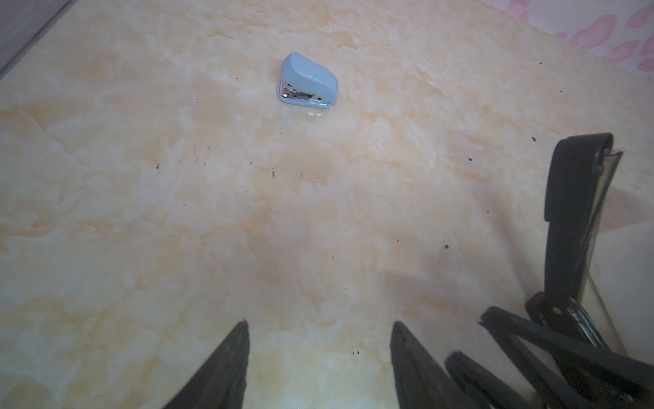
### How far left/right, up/down and in/out from the fingertips is the small pale blue stapler? In inches, please.
0.3 in left; 3.5 in up; 7.2 in forward

